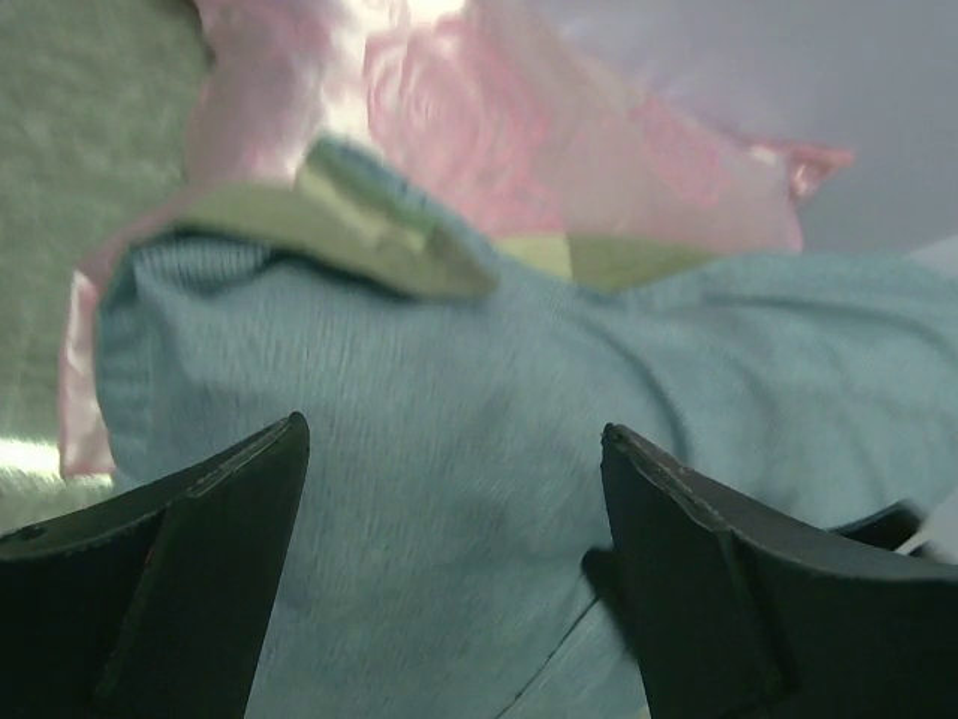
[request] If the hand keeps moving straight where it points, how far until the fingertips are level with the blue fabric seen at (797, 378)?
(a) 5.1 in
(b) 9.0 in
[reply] a
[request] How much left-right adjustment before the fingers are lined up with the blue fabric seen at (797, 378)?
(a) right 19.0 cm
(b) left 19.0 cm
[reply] a
